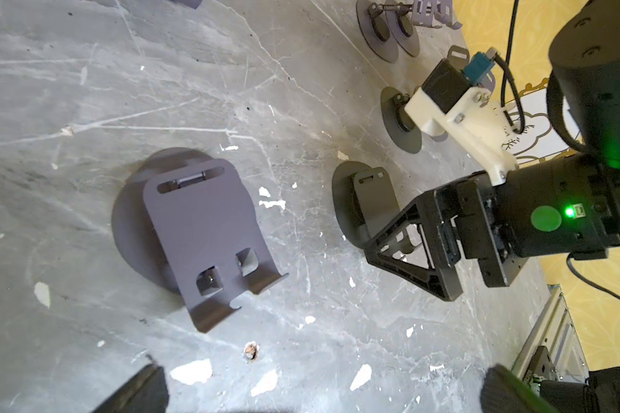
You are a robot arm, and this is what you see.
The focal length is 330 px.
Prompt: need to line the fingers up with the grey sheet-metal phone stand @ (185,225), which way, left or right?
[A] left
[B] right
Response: [A] left

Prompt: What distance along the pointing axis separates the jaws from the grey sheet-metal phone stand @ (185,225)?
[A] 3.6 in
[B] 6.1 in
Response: [A] 3.6 in

